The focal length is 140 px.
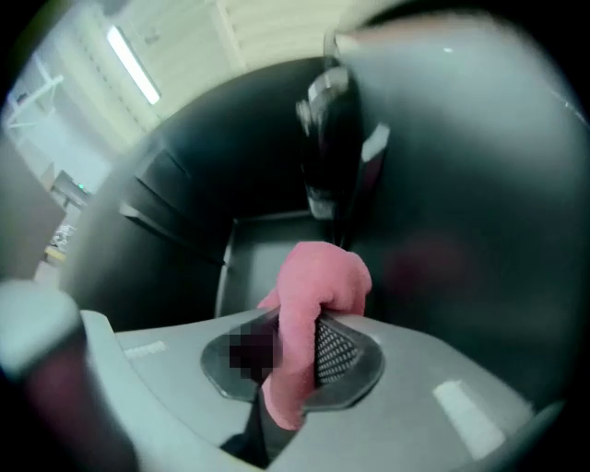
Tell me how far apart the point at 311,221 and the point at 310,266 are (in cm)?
26.5

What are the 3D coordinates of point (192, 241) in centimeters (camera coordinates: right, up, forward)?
(-21.9, -0.8, 25.2)

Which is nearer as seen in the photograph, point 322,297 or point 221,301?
point 322,297

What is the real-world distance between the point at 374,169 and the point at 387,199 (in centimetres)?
2.6

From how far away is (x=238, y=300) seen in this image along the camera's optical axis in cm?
30.2

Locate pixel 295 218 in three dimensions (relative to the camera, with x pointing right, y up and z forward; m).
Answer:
(-0.004, 0.049, 0.366)

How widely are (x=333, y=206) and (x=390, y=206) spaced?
14.6 cm

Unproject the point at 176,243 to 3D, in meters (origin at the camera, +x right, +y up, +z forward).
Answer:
(-0.228, -0.012, 0.215)

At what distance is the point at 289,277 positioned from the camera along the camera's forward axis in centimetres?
9.9

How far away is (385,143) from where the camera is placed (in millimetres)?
71

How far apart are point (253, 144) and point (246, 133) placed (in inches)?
0.84

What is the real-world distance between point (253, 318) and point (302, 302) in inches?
1.24

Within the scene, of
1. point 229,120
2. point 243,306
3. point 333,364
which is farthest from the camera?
point 243,306

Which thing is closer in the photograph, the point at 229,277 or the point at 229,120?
the point at 229,120

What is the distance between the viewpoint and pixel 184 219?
0.236 meters

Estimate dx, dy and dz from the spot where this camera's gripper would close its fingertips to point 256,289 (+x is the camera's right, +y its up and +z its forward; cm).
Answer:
(-8.7, -6.8, 20.2)

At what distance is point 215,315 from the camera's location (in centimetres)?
28.3

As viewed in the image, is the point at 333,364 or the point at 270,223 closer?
the point at 333,364

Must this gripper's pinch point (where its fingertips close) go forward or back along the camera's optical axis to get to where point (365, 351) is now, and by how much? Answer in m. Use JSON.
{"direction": "back", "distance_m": 0.060}

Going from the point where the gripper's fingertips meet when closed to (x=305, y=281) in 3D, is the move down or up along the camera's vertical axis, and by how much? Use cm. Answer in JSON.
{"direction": "up", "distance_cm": 2.3}

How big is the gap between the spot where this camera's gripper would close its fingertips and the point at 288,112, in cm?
23.4

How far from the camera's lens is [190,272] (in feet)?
0.791

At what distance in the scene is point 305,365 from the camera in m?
0.076

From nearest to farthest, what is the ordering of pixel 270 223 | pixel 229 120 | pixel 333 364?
pixel 333 364
pixel 229 120
pixel 270 223

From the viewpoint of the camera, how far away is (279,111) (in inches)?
6.14

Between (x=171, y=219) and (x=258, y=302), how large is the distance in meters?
0.249

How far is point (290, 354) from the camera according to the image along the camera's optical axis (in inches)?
3.01
